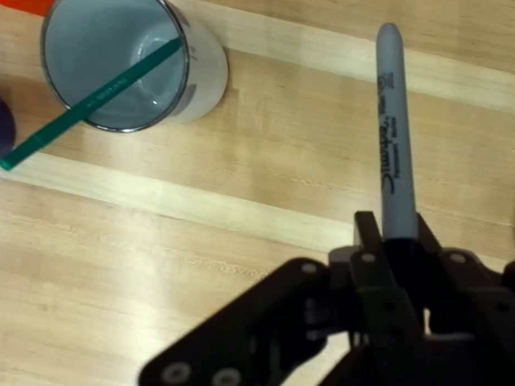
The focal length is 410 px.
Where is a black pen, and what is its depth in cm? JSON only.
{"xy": [395, 130], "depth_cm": 15.7}
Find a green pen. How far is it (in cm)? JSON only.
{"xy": [88, 104], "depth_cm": 20.3}
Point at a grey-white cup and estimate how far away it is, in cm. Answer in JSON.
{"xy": [199, 74], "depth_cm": 22.0}
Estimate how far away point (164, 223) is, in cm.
32.0
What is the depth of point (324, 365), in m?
0.343
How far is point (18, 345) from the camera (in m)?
0.349
